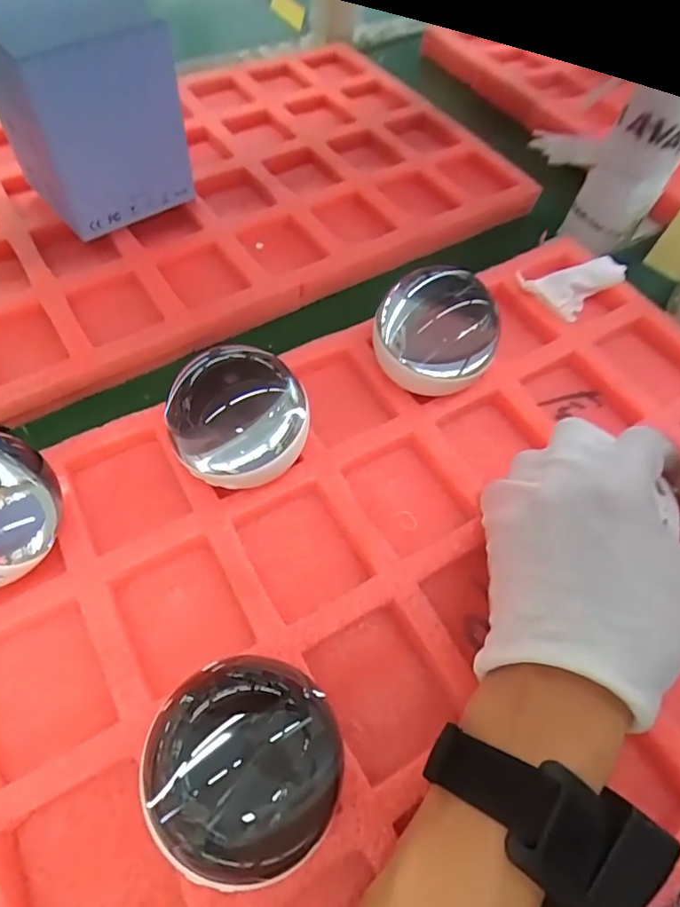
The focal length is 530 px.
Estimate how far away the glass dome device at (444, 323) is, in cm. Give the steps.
Endpoints: (436, 265), (436, 397)
Physical span ~ 8.3 cm
Apparent span = 397 - 265 = 132 px
Depth = focal length * physical span / apparent span = 530 * 8.3 / 132 = 33.3 cm
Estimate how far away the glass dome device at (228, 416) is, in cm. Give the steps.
Endpoints: (236, 344), (236, 490)
Physical span ~ 8.2 cm
Apparent span = 490 - 344 = 146 px
Depth = focal length * physical span / apparent span = 530 * 8.2 / 146 = 29.8 cm
